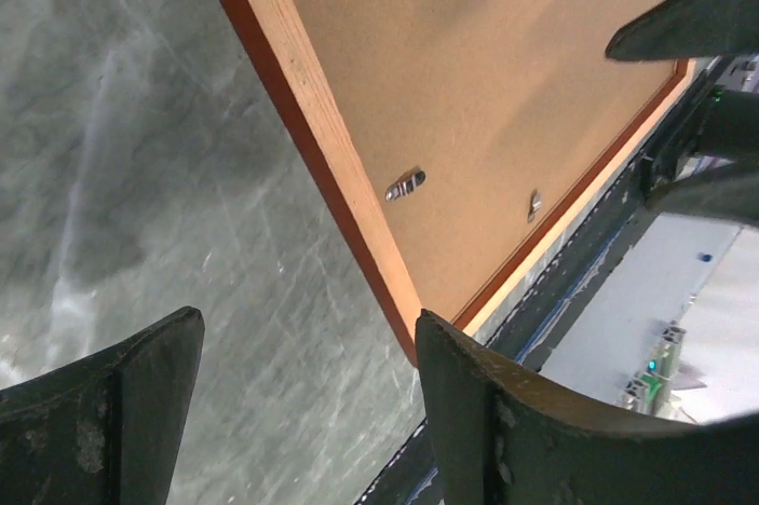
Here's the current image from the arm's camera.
The brown backing board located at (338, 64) lies ahead of the gripper tips, along the gripper axis, by 8.7 cm.
The left/right gap between the gripper fingers and the brown backing board measures 1.0 cm right.
